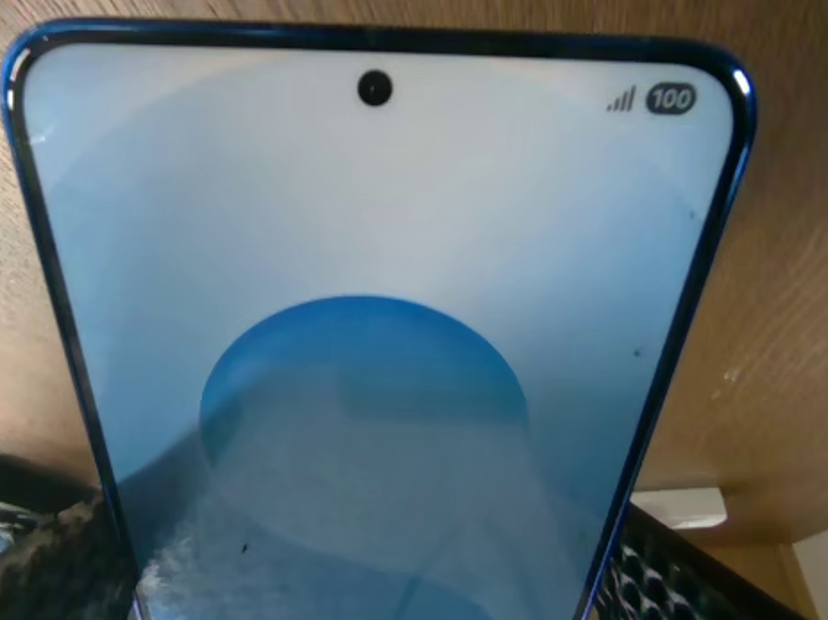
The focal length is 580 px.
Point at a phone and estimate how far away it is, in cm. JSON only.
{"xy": [380, 222], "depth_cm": 6.3}
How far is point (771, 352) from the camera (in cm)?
27.8
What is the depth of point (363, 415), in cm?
7.4
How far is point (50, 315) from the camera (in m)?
0.243
